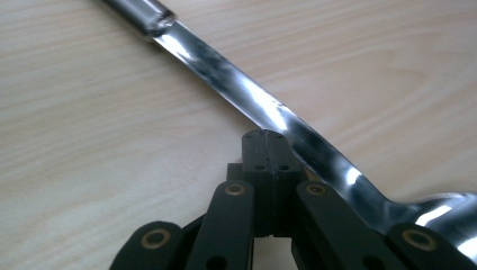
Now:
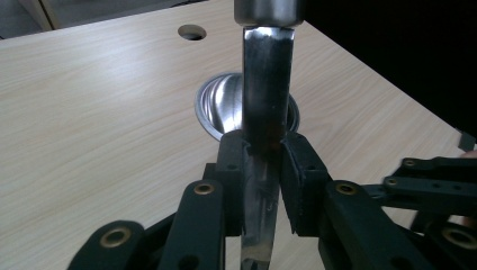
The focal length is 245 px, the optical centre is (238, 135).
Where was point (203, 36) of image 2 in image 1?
out of view
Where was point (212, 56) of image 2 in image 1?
out of view
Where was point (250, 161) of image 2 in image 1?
moved
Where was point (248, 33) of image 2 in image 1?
moved
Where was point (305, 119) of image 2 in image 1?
out of view
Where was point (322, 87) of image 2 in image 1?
out of view
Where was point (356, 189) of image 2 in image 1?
on the gripper
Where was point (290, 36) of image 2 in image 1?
moved
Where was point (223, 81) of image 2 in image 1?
out of view
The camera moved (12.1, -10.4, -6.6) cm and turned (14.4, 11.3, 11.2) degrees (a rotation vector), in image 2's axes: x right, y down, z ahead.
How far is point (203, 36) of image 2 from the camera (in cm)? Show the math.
Same point in image 1: out of view, so can't triangulate
Estimated depth: about 44.0 cm
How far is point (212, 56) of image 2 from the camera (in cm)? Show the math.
Same point in image 1: out of view, so can't triangulate
Estimated depth: about 39.6 cm
